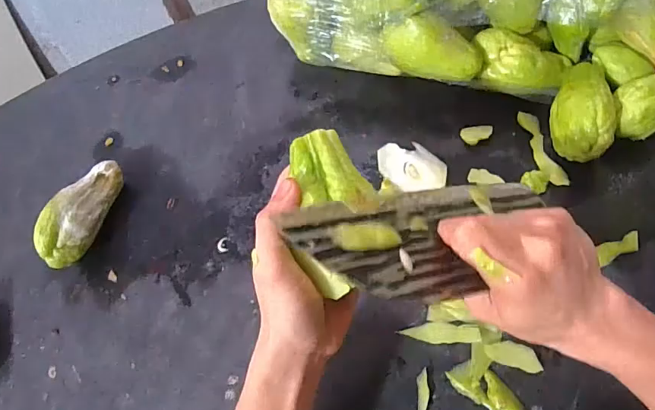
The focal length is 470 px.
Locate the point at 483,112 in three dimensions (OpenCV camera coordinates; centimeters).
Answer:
(17.6, -10.8, 50.9)

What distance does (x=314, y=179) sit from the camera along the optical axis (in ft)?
0.944

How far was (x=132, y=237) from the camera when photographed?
0.507 metres

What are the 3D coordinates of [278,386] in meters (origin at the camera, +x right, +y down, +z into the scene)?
(-0.036, 0.116, 0.288)

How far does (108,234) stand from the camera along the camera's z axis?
520 mm

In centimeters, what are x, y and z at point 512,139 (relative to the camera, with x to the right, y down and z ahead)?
(20.0, -7.4, 48.0)

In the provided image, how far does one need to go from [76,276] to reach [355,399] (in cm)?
36.2

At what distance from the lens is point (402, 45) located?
46.7 centimetres

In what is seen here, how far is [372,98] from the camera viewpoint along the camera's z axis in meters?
0.558

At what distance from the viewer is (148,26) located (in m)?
1.278

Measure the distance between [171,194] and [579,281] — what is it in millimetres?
439

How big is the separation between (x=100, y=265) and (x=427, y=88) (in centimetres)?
44.0

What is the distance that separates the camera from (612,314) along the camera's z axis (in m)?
0.254

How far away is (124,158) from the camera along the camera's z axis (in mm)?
587

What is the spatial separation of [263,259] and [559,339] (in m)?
0.192

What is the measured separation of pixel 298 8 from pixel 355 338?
35.7 centimetres

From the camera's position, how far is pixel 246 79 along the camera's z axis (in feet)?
2.005
